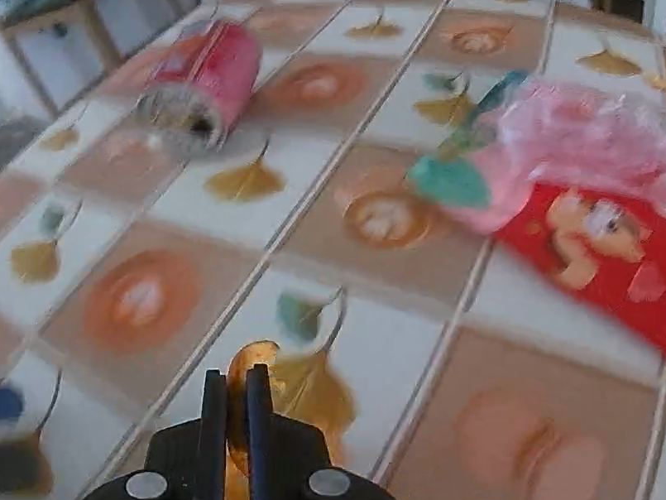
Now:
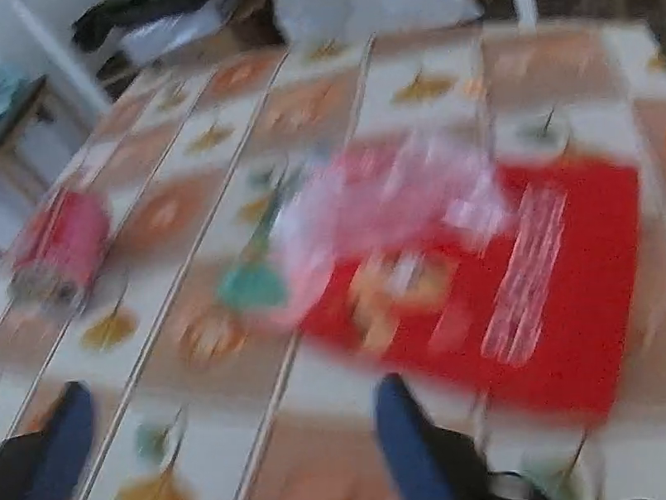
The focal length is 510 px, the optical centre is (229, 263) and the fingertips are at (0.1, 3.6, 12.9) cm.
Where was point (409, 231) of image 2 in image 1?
[607, 182]
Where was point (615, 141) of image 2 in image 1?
out of view
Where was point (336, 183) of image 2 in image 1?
[542, 111]
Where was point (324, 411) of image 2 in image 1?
[517, 330]
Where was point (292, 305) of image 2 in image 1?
[490, 212]
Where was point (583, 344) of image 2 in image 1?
out of view
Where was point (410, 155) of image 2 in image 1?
[621, 112]
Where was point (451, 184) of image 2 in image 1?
[656, 152]
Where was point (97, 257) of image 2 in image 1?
[243, 102]
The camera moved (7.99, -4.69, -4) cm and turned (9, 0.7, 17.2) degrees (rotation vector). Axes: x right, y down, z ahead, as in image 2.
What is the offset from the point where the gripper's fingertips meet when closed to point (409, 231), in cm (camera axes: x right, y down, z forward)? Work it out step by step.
Same point in image 1: (607, 182)
Lens distortion: too large to triangulate
Depth ≈ 25.1 cm
Right of the camera ≈ 9.3 cm
Down from the camera ≈ -1.7 cm
From the fingertips = (right, down, depth) - fingertips = (9.3, -1.7, 25.1) - (0.1, 3.6, 12.9) = (9.2, -5.3, 12.2) cm
Between the fingers? no
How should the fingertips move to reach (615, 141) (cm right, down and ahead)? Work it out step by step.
Same point in image 1: out of view, so can't triangulate
Depth ≈ 21.7 cm
Right of the camera ≈ 21.5 cm
Down from the camera ≈ -6.8 cm
From the fingertips = (right, down, depth) - fingertips = (21.5, -6.8, 21.7) - (0.1, 3.6, 12.9) = (21.4, -10.4, 8.8) cm
Between the fingers? no
